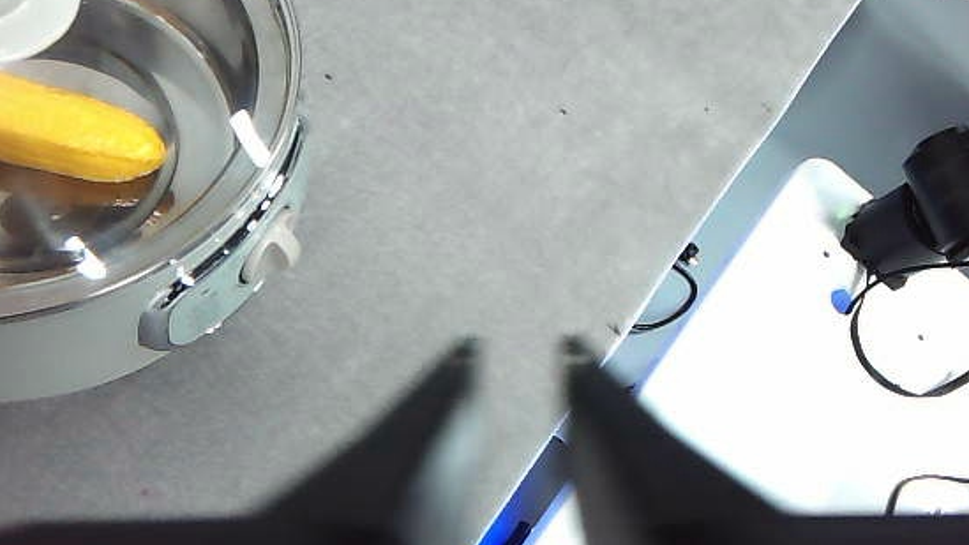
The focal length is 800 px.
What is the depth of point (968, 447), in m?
0.564
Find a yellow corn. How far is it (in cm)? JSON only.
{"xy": [6, 119], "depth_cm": 34.1}
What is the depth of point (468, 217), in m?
0.516
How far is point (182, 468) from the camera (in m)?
0.402
